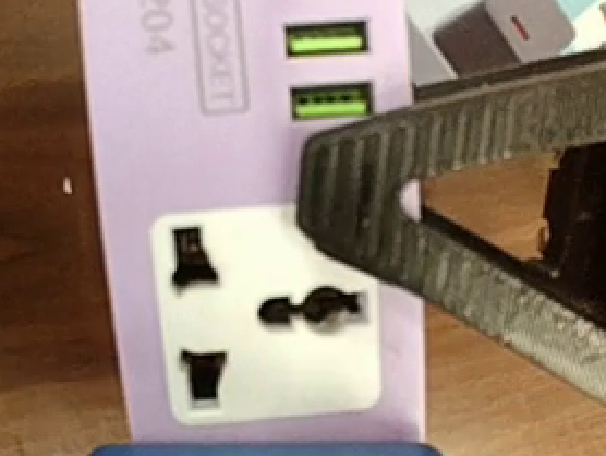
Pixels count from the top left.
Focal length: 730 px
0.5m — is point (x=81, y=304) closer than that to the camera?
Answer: yes
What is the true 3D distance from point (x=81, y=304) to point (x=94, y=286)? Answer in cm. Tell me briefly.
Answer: The distance of point (x=81, y=304) from point (x=94, y=286) is about 0.7cm.
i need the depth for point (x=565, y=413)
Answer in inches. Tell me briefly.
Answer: From the viewpoint of this photo, point (x=565, y=413) is 11.0in away.
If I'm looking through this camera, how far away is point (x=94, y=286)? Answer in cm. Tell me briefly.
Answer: The z-distance from the camera to point (x=94, y=286) is 22.3cm.
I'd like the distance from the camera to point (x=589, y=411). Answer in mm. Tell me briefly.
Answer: The distance between the lens and point (x=589, y=411) is 284mm.
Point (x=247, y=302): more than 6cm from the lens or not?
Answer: yes
